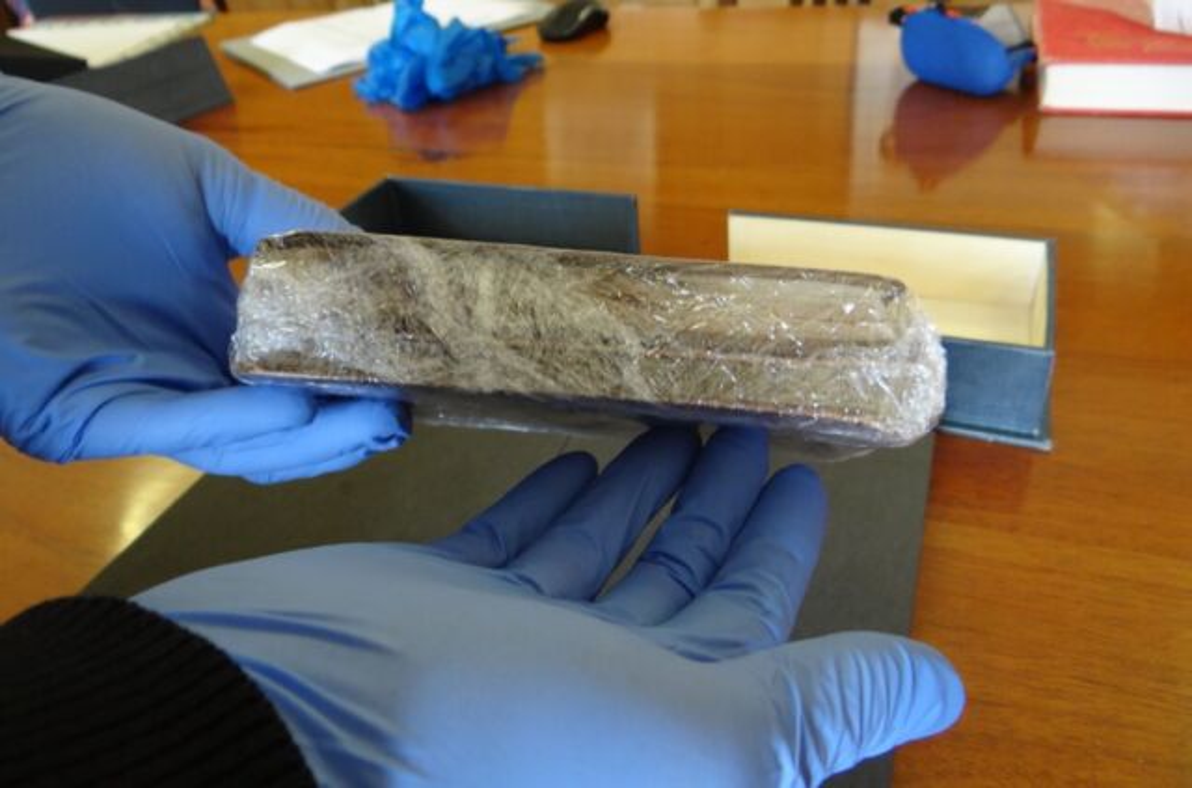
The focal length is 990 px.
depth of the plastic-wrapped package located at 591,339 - 29 cm
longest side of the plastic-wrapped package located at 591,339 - 21 cm
